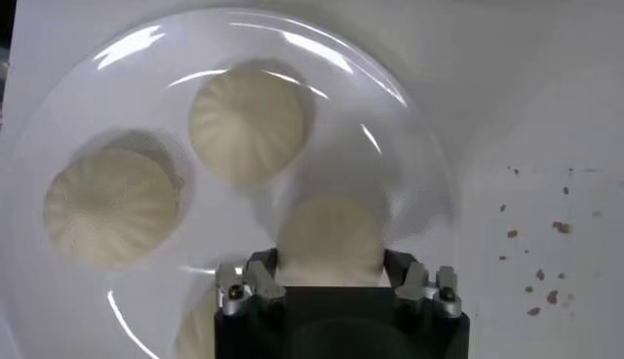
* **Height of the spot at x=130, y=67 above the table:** 0.023 m
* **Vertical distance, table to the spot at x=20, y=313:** 0.023 m
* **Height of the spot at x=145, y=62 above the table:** 0.023 m
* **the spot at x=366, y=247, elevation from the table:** 0.063 m
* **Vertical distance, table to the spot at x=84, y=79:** 0.028 m
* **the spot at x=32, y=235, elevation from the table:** 0.021 m
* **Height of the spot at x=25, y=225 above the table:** 0.023 m
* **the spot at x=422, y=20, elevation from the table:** 0.000 m
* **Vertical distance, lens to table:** 0.252 m
